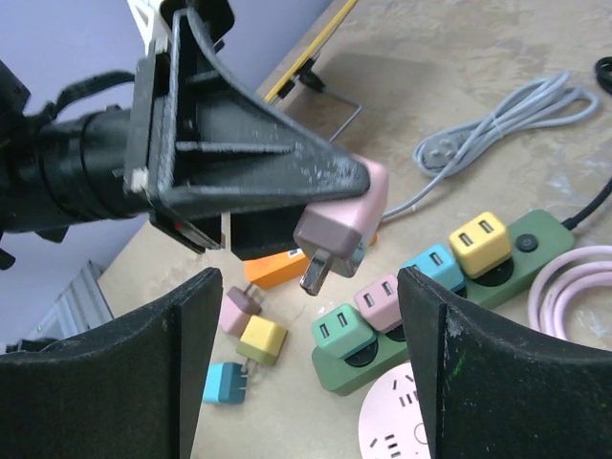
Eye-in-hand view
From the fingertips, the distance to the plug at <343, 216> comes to 2.7 cm.
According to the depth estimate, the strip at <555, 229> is 30.6 cm from the camera.
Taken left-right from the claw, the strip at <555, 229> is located 20.1 cm to the right.
